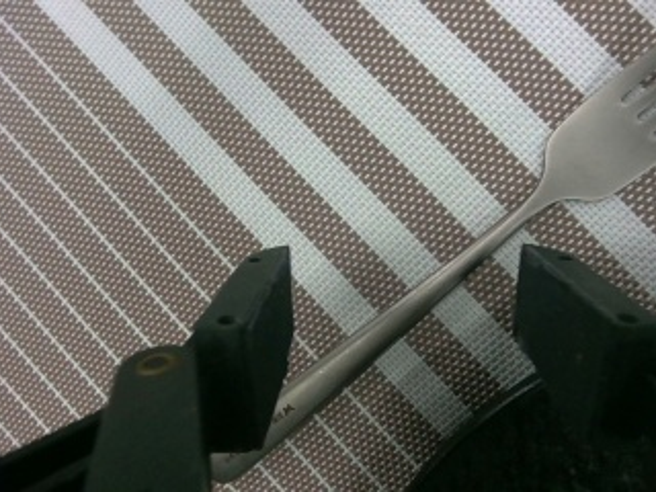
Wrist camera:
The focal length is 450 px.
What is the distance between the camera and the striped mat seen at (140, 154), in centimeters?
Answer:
Looks like 15.1 cm.
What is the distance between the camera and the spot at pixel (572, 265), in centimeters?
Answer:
Looks like 8.1 cm.
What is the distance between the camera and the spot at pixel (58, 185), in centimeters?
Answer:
Looks like 16.0 cm.
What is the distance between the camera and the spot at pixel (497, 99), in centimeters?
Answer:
Looks like 12.1 cm.
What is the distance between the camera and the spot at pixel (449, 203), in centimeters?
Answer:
Looks like 12.7 cm.
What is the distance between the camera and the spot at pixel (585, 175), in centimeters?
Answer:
Looks like 11.5 cm.
